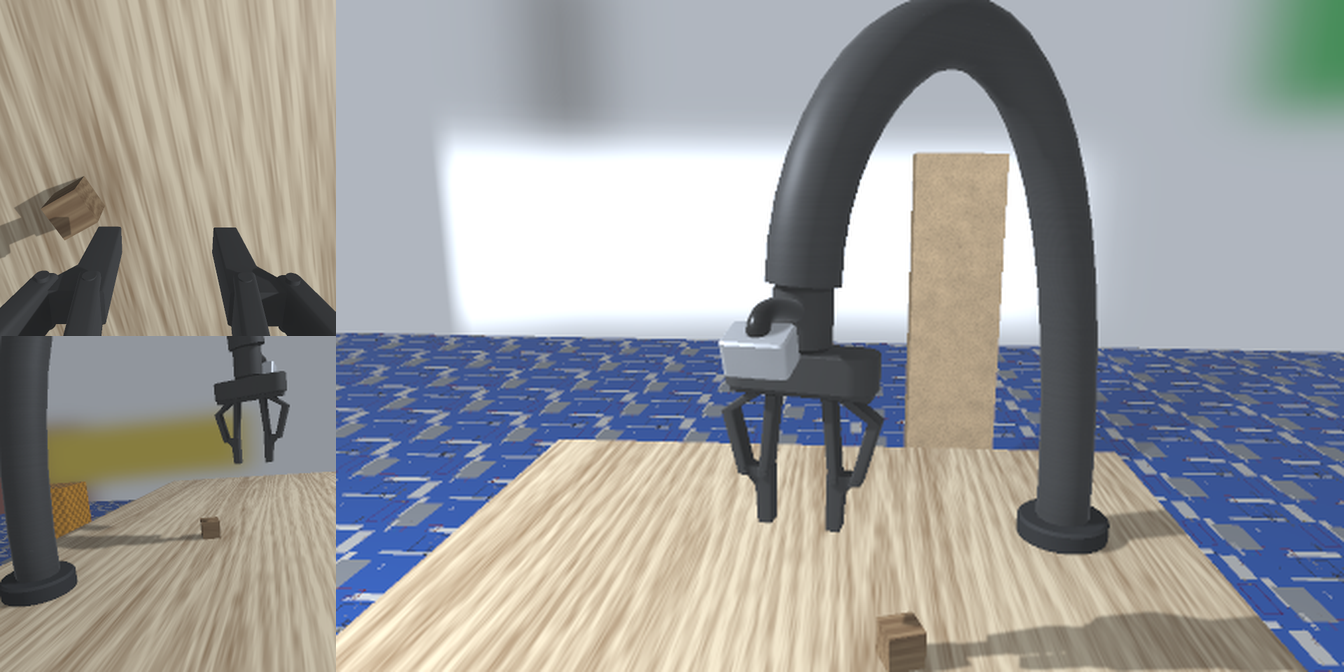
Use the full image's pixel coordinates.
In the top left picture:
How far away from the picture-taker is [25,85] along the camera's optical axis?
239mm

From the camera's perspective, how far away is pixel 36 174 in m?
0.26

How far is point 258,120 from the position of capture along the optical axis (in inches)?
9.71

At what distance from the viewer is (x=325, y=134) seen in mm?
250

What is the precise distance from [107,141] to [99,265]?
5.76 inches

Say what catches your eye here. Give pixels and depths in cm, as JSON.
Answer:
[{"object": "cube", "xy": [74, 208], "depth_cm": 23.6}]

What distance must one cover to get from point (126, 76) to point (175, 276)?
16.8 centimetres

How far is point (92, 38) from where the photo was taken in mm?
230

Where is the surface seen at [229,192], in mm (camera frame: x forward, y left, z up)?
(263, -48, -19)

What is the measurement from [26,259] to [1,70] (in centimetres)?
15.3

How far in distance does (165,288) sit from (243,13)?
0.22 m

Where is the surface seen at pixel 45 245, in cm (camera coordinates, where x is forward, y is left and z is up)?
(27.7, 10.1, -6.4)

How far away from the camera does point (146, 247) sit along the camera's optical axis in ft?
0.91

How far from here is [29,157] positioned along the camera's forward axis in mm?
255

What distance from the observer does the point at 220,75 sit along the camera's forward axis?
0.24m
